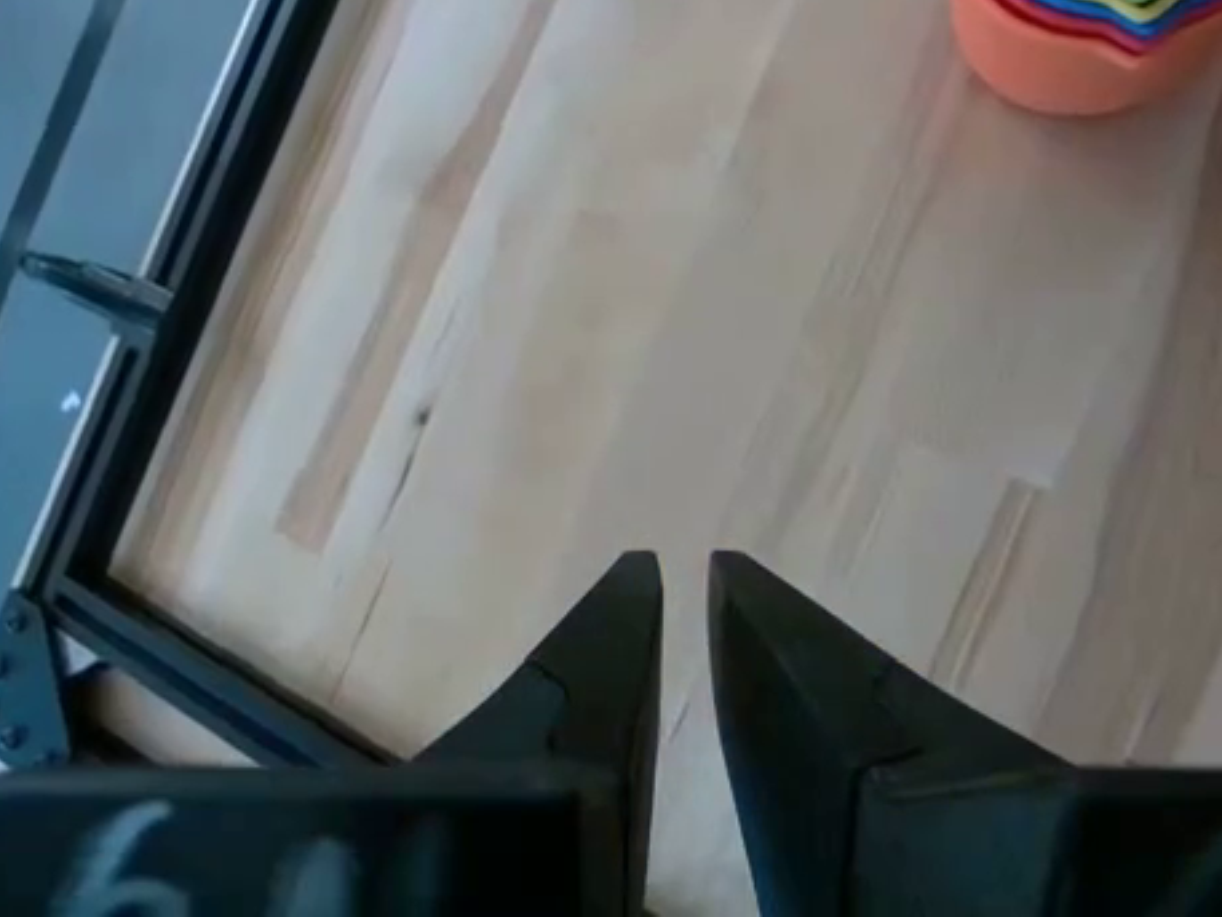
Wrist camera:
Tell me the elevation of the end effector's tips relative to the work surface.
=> 0.177 metres
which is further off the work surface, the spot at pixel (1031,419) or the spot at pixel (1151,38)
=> the spot at pixel (1151,38)
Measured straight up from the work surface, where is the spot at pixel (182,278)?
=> 0.019 metres
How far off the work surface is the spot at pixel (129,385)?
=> 0.017 metres
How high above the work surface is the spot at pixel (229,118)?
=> 0.017 metres
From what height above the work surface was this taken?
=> 0.286 metres
